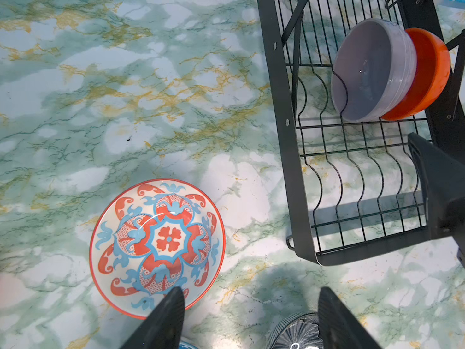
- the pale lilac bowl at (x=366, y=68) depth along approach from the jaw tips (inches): 10.7
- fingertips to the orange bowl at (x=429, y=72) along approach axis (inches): 9.0
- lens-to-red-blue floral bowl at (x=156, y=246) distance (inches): 9.8
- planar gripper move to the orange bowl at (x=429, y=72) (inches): 8.9 right; 3.1 up
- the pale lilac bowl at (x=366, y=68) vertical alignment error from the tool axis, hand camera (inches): 3.3 up
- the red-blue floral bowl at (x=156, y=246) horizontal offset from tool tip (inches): 4.1 left
